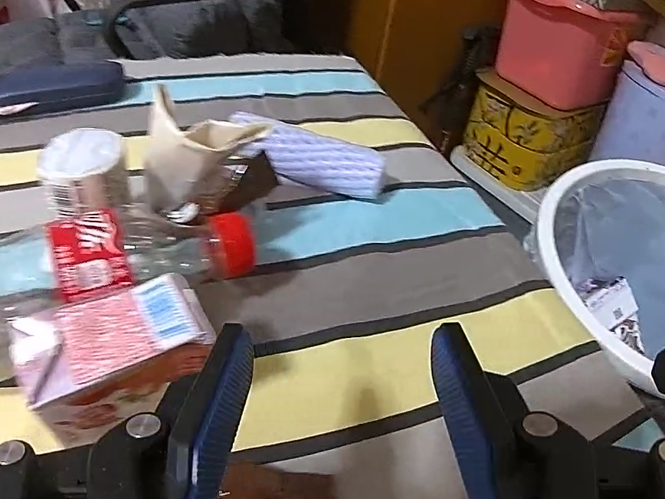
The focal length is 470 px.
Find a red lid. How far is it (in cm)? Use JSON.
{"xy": [234, 251], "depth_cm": 21.2}
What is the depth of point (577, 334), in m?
0.244
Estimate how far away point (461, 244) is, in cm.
29.2
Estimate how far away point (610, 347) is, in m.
0.243
